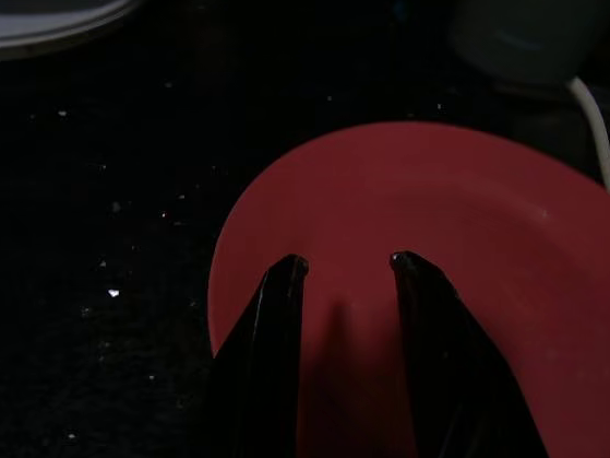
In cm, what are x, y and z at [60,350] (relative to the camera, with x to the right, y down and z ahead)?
(-8.9, 4.4, 16.4)

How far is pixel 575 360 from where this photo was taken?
7.04 inches

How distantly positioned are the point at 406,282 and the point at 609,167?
0.862 ft

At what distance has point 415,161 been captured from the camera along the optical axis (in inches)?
9.21

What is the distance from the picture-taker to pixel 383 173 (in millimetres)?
228

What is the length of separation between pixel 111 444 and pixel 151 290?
0.191 feet

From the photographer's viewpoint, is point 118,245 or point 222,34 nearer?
point 118,245

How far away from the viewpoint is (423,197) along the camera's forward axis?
0.226 meters

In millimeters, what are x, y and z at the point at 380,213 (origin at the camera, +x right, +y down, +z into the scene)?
(37, -8, 217)

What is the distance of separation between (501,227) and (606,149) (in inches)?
5.52

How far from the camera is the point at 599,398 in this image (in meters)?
0.169

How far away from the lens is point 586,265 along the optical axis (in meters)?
0.206

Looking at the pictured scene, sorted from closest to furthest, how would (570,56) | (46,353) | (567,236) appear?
(46,353), (567,236), (570,56)

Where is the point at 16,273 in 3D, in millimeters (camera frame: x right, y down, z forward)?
(-117, 18, 183)

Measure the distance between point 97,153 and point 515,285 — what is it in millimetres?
218

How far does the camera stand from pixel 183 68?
0.293 metres

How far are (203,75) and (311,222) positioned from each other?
14.8 centimetres

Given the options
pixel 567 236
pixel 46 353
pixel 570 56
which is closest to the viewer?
pixel 46 353

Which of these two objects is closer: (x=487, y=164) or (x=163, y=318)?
(x=163, y=318)

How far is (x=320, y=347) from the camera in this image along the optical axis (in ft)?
0.527

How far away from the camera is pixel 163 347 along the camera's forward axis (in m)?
0.170

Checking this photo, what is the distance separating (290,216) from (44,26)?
214 millimetres

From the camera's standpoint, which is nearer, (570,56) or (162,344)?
(162,344)
